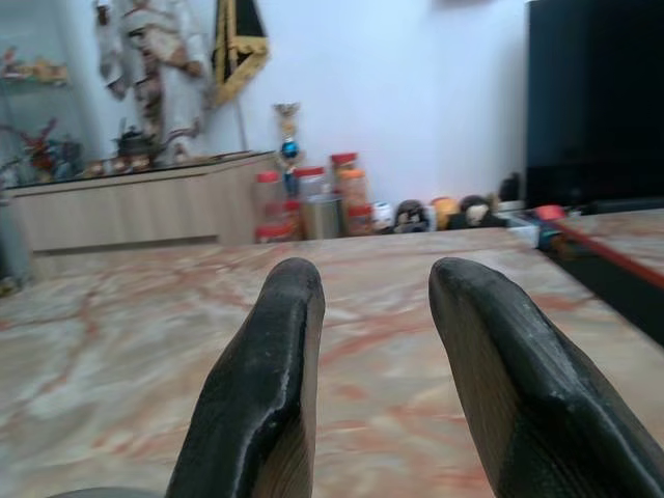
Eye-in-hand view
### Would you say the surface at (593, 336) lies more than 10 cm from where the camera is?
yes

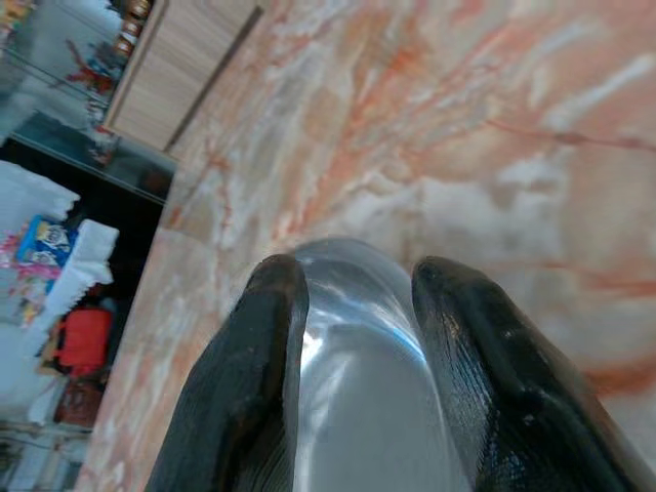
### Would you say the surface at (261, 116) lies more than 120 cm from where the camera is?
no

